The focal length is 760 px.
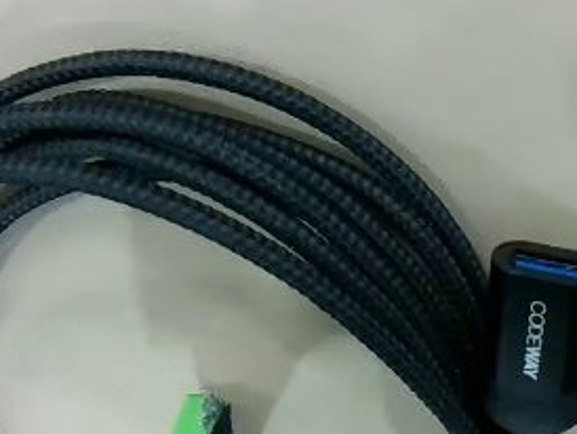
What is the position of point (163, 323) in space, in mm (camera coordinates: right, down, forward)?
(-24, 20, 145)

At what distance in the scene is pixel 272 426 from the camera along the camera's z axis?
0.150 m

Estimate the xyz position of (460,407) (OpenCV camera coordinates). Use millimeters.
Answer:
(27, 31, 120)

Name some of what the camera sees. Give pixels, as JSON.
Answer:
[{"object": "coiled black braided cable", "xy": [163, 255]}]

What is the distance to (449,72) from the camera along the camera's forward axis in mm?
120

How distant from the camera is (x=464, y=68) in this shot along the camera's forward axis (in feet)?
0.392

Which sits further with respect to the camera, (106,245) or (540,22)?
(106,245)

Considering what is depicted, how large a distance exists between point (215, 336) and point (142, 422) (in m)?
0.028

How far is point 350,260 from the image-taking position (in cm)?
11.8

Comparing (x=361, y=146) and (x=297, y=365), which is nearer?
(x=361, y=146)

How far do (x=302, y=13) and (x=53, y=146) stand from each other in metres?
0.046

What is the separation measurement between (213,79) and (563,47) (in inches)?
2.21

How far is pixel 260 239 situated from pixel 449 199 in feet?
0.117

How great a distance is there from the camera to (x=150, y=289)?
0.470 feet

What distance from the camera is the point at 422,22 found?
0.118 m

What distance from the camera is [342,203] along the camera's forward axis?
0.119 metres

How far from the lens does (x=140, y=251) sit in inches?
5.54

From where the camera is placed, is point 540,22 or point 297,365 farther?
point 297,365
